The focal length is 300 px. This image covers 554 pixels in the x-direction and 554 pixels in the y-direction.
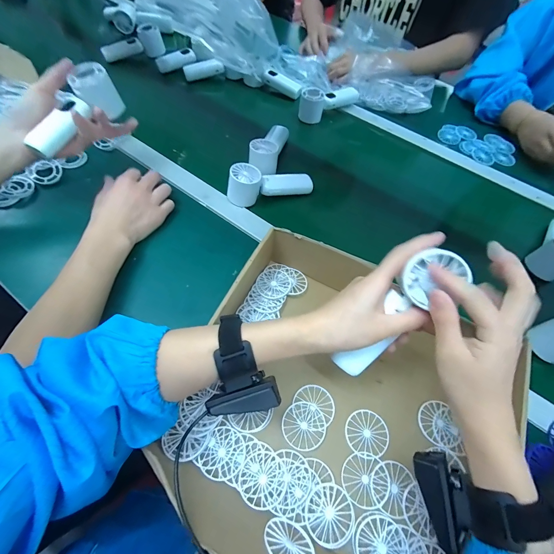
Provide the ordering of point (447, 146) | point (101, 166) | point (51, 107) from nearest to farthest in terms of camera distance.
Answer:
point (51, 107)
point (101, 166)
point (447, 146)

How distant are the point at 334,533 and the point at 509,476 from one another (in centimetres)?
17.7

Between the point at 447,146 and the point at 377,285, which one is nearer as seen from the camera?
the point at 377,285

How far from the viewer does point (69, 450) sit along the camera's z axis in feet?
0.690

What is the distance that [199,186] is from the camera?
0.551 m

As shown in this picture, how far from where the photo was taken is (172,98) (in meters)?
0.794

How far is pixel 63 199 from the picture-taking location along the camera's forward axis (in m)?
0.553

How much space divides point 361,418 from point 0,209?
650 mm

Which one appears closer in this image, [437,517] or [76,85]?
[437,517]

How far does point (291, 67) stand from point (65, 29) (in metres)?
1.867

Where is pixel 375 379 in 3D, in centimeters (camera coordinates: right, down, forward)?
(12.9, 13.4, 38.7)

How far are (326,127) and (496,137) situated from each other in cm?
40.2

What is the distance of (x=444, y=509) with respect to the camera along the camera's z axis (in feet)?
0.836

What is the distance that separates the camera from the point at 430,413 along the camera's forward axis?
1.200ft

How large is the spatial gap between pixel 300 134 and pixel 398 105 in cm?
25.0

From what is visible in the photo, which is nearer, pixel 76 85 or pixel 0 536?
pixel 0 536

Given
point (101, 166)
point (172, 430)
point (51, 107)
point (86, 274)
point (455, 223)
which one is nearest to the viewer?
point (172, 430)

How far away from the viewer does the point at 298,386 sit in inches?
14.98

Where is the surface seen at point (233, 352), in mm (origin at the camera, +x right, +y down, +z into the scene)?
(-39, 68, 266)

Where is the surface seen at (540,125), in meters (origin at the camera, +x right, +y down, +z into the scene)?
(0.563, -0.323, 0.629)

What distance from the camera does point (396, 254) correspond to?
27.7cm

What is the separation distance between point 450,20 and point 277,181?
0.758 meters

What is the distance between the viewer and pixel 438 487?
260 mm
